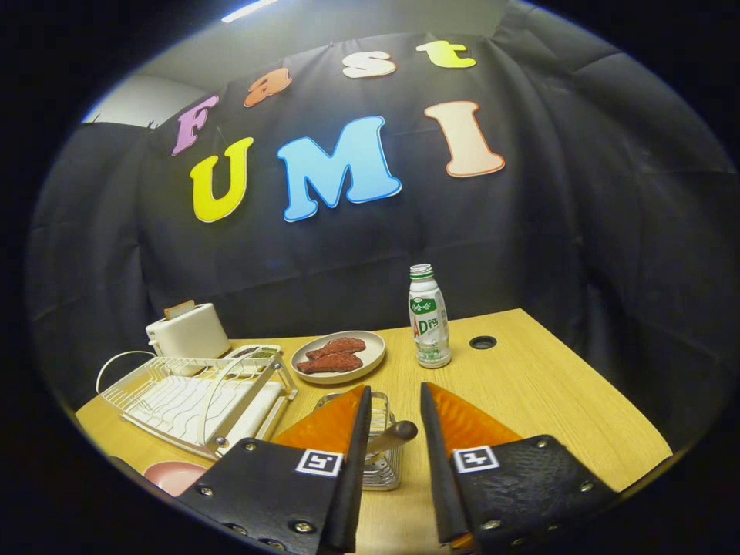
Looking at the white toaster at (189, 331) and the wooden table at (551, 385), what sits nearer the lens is the wooden table.
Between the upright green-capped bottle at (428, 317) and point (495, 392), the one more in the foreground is point (495, 392).
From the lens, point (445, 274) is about 24.6 inches away.
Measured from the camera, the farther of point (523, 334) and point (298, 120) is point (298, 120).
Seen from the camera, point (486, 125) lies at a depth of 20.9 inches.
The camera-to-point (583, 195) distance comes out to 18.2 inches.
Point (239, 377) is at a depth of 17.7 inches.
